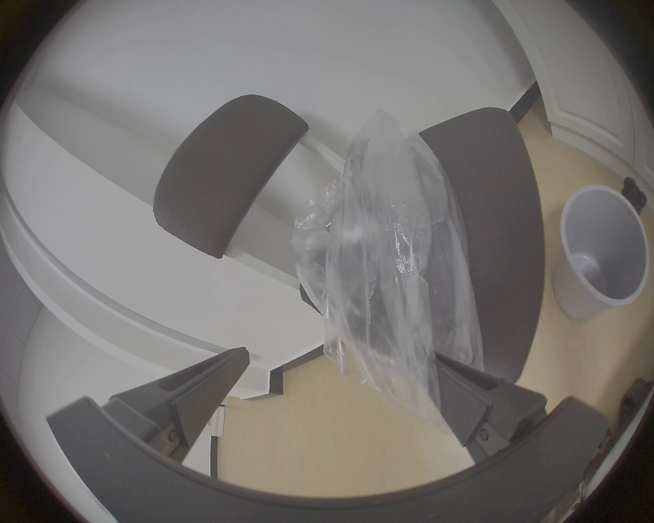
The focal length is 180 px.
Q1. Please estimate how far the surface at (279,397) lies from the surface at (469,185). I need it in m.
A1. 1.320 m

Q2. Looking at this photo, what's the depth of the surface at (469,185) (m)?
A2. 0.155 m

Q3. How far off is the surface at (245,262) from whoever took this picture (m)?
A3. 0.337 m

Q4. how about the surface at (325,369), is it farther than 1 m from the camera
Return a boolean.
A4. False

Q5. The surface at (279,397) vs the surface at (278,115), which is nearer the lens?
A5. The surface at (278,115)

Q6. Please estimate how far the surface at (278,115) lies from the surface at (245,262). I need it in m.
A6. 0.344 m

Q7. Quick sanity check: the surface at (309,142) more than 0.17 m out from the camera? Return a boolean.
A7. True

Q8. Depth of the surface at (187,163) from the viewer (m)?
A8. 0.255 m

